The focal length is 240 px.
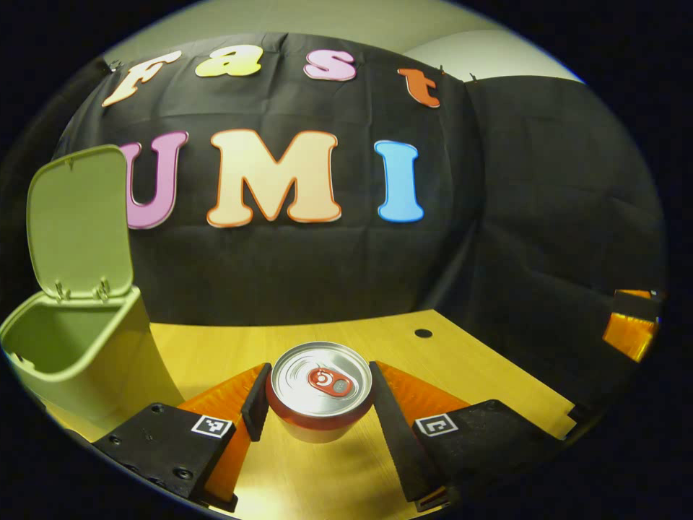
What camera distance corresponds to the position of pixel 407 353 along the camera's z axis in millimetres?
523

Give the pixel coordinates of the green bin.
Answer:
(72, 347)

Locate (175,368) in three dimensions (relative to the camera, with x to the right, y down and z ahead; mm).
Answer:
(-371, 274, 349)

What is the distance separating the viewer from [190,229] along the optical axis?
19.08 inches

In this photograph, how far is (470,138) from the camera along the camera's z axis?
692 mm

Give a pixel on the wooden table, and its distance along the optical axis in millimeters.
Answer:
(476,367), 442 millimeters

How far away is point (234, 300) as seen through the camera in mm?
581

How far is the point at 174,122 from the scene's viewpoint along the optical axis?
1.274ft

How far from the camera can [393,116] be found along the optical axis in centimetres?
59.9

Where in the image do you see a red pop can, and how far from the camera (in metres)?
(319, 392), 0.106 metres

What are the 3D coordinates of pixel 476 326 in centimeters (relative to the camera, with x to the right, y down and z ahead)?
(50.0, 27.8, 74.8)

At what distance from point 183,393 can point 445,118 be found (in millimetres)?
1185

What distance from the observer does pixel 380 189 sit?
635 mm

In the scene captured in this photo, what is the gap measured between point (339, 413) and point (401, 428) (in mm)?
42

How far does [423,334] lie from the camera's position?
61.5 centimetres

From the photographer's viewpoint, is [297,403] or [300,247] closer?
[297,403]

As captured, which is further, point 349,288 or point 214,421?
point 349,288

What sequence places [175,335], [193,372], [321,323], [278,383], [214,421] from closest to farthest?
[214,421]
[278,383]
[193,372]
[175,335]
[321,323]

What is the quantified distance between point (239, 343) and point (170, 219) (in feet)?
1.342

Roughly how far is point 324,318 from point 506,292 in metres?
0.684
